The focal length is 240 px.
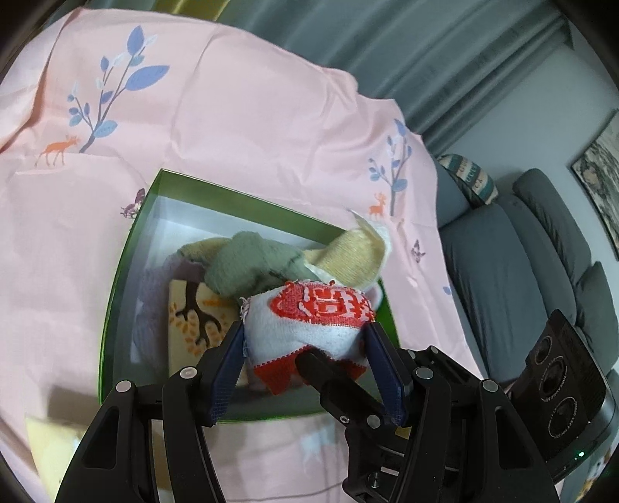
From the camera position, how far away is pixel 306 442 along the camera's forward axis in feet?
0.63

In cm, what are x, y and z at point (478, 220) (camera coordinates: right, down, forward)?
(66.8, -17.2, 74.4)

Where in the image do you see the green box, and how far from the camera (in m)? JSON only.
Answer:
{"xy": [115, 309], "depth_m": 0.120}

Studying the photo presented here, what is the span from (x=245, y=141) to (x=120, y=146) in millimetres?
200

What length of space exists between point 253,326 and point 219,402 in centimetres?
4.2

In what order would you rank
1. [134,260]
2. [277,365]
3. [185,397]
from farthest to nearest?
1. [134,260]
2. [277,365]
3. [185,397]

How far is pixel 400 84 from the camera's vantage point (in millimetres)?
755

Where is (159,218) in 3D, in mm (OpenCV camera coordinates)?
(-160, -50, 220)

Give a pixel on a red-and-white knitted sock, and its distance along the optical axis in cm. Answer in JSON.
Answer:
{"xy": [320, 321], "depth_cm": 10.3}

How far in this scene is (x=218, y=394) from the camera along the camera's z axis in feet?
0.24

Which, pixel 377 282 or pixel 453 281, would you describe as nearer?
pixel 377 282

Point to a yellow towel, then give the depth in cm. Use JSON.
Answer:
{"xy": [348, 252], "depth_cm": 21.8}

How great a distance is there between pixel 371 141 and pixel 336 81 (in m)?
0.15

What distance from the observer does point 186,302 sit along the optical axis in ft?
0.47

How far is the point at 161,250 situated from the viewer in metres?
0.21

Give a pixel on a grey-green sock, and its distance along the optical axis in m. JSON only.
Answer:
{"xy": [252, 266], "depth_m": 0.152}

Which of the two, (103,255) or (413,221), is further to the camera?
(413,221)

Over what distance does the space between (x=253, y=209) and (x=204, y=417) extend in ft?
0.69

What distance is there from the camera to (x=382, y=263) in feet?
0.67

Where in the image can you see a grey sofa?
(522, 252)

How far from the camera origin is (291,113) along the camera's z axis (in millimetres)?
348

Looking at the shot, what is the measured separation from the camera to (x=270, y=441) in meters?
0.18

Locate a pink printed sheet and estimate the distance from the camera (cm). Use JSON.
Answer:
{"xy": [231, 128], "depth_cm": 31.4}
